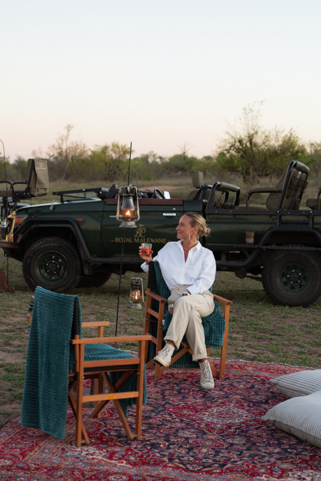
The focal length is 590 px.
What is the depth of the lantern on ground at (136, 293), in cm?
649.2
